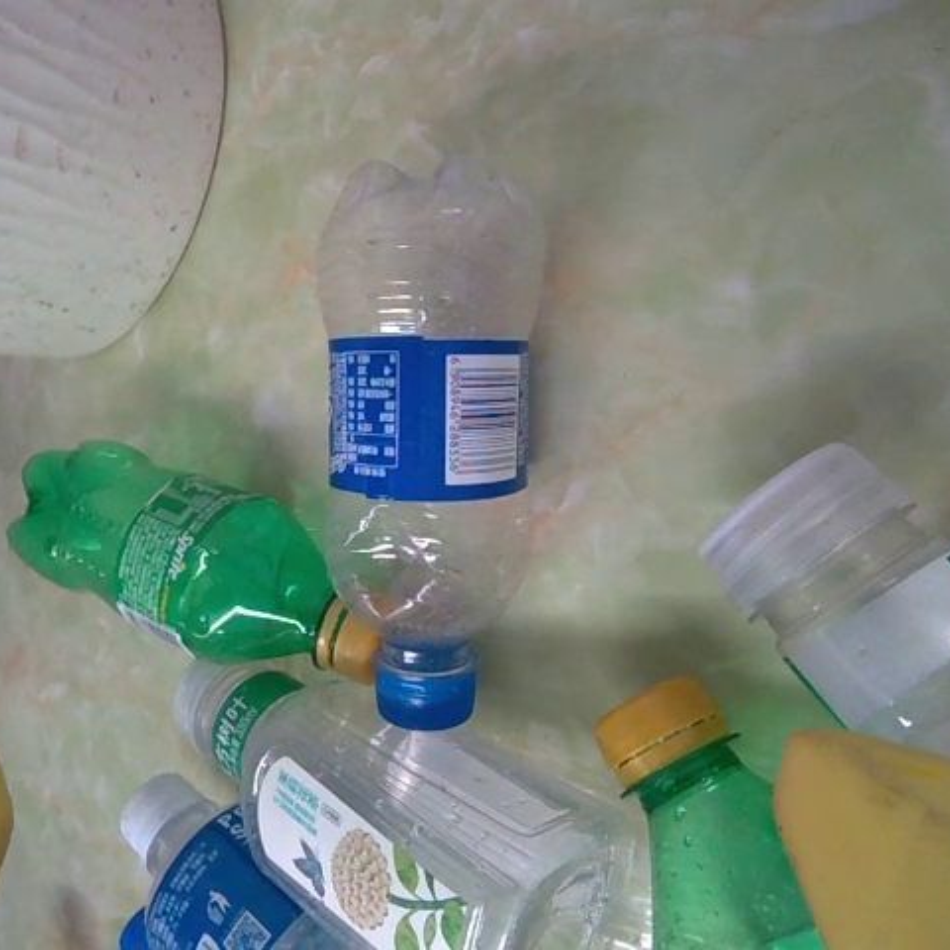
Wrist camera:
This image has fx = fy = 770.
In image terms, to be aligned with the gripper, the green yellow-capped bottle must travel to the right.
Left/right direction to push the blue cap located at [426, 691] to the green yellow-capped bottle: left.
